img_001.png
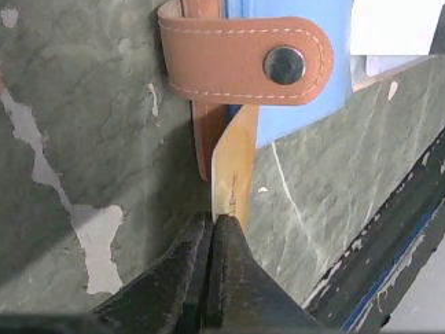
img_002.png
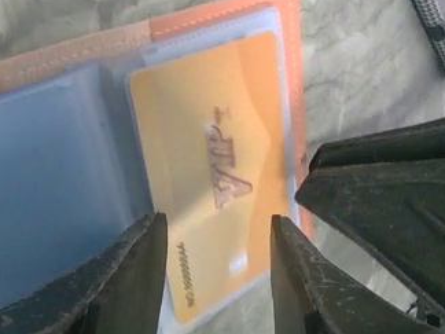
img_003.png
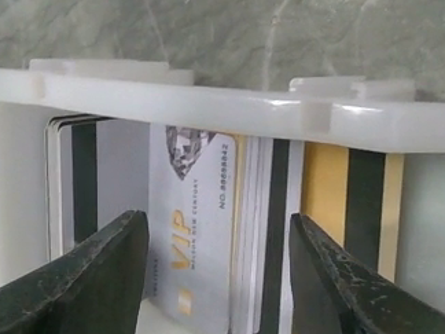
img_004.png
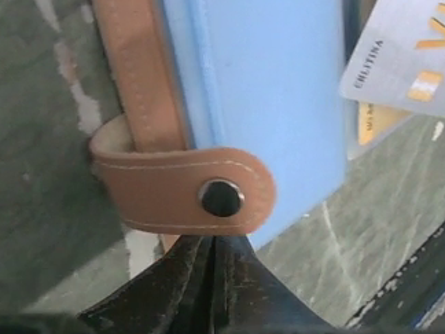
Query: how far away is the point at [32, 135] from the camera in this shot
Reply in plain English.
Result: Around 12.2 centimeters.
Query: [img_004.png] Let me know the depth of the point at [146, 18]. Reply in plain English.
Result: Around 12.5 centimeters.
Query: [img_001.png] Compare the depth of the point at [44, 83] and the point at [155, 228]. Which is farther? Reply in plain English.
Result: I think the point at [155, 228].
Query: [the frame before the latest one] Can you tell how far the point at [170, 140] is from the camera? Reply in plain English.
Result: Approximately 22.6 centimeters.
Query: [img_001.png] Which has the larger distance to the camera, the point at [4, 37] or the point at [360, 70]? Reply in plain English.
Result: I think the point at [360, 70].
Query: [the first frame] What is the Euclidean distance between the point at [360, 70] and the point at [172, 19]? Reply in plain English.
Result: Around 11.0 centimeters, point to point.
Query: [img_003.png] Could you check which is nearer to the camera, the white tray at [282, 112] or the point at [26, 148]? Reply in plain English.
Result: Should be the white tray at [282, 112].
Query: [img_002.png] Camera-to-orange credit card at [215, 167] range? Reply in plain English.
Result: It's 16.7 centimeters away.
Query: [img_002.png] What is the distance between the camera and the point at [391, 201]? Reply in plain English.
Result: Close to 16.7 centimeters.
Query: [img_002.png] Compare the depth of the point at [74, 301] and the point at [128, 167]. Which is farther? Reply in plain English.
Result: It would be the point at [128, 167].
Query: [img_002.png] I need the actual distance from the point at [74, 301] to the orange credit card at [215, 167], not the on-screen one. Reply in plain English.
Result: Best guess: 8.6 centimeters.
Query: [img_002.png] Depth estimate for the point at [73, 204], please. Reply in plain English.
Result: 14.0 centimeters or so.
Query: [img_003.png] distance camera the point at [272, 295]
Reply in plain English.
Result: The depth is 20.1 centimeters.
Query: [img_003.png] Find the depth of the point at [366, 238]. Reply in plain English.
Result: It's about 18.3 centimeters away.
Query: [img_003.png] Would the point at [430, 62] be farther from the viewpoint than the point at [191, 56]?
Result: No.
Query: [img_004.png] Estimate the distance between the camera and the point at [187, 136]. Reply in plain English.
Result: 14.3 centimeters.
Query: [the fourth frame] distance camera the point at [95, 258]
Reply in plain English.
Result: Close to 14.7 centimeters.
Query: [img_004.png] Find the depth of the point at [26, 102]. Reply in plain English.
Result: Maybe 11.9 centimeters.
